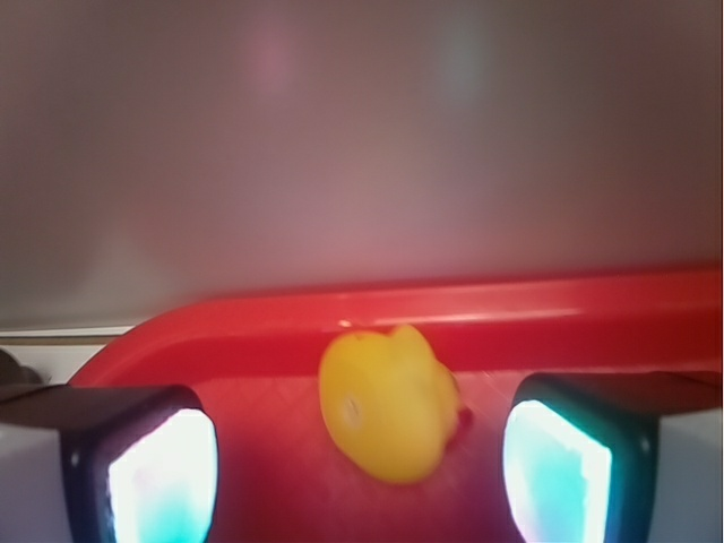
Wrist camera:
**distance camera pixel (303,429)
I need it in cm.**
about 9.8cm

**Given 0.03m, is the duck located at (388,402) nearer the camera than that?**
no

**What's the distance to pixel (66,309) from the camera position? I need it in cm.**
about 13.1cm

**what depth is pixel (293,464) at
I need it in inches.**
about 3.7in

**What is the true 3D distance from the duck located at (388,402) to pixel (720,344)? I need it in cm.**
about 8.8cm

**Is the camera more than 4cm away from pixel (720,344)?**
yes

